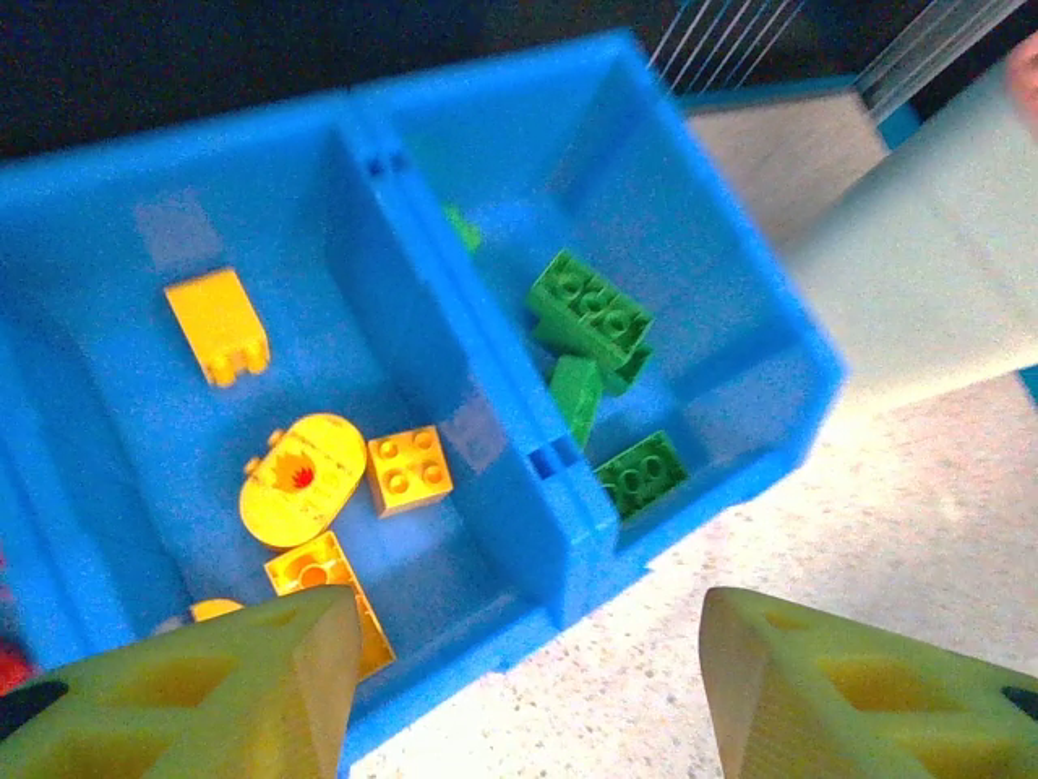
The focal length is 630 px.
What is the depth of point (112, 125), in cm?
31.4
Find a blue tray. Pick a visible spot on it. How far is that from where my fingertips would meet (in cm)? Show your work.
Where the fingertips would meet: at (527, 620), depth ≈ 9.3 cm
Blue tray: at (681, 195), depth ≈ 32.1 cm
Ahead = object depth - fingertip depth = 32.1 - 9.3 = 22.8 cm
Right of the fingertips ≈ 8.2 cm
Down from the fingertips ≈ -13.2 cm
Straight-line distance = √(ahead² + right² + down²) = √(22.8² + 8.2² + (-13.2)²) = 27.6 cm
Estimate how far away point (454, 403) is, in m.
0.267
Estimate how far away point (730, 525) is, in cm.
37.6
